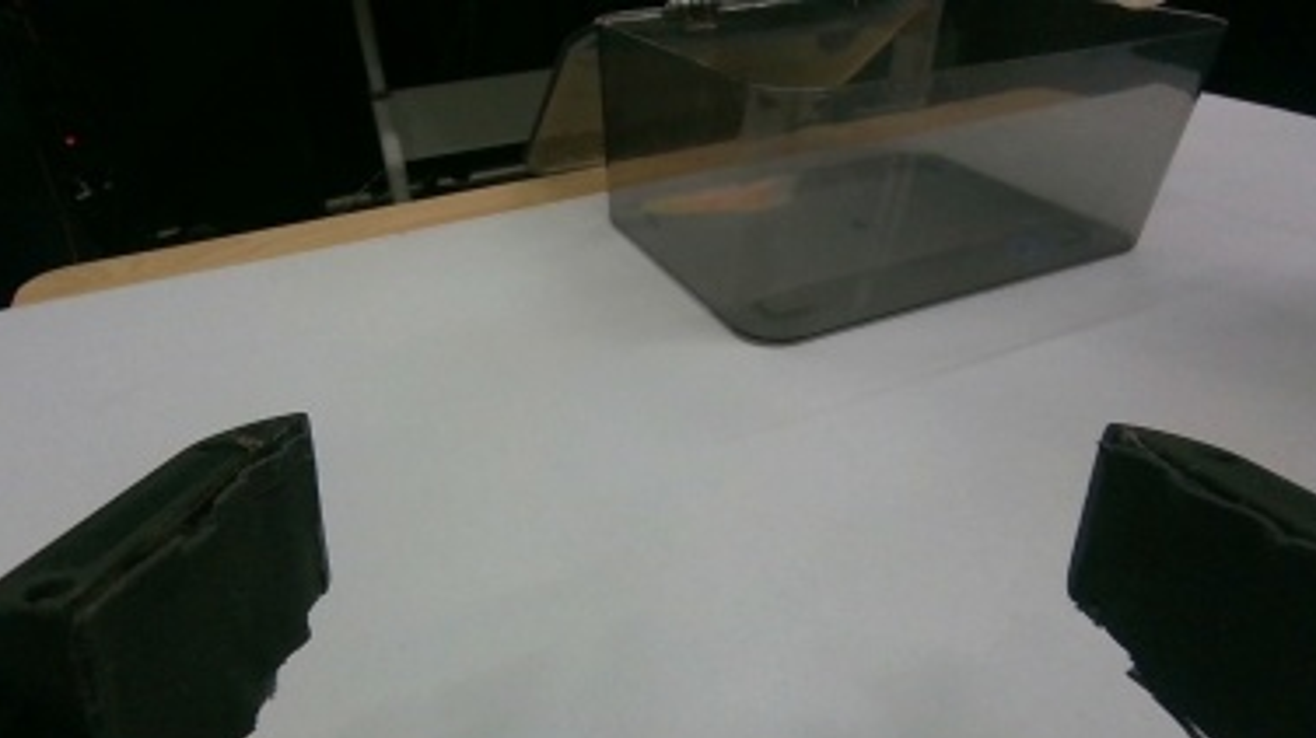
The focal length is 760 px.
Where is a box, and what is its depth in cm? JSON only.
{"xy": [880, 155], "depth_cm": 27.2}
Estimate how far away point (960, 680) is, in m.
0.185
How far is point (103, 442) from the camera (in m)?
0.273
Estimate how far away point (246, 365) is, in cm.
31.1
